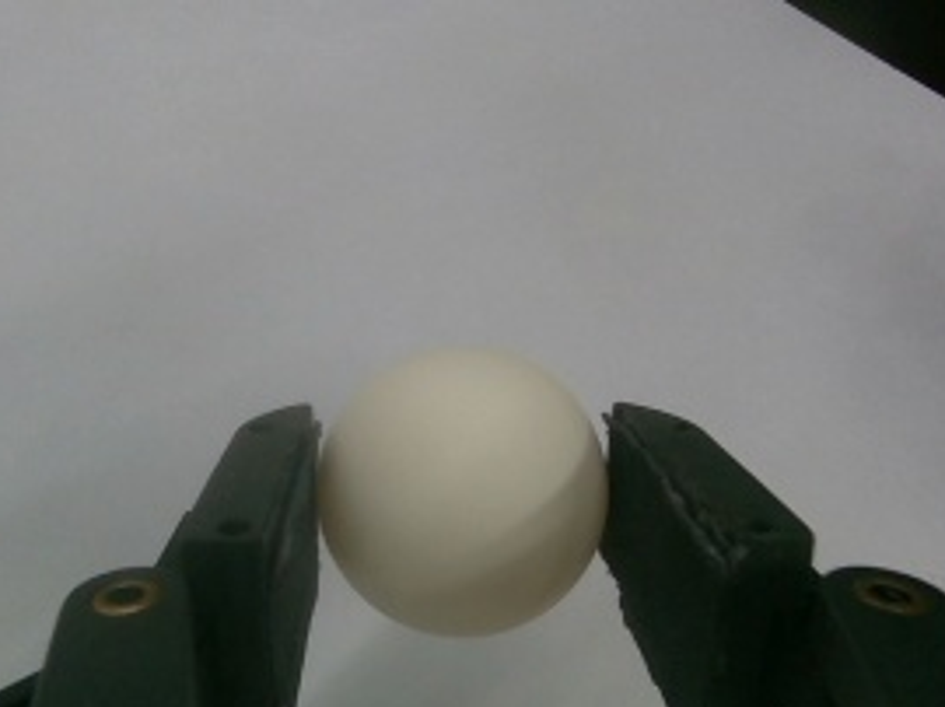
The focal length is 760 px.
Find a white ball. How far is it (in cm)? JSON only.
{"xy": [463, 463], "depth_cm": 7.7}
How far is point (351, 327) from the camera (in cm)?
22.4
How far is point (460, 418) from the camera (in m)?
0.08
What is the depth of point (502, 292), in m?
0.24
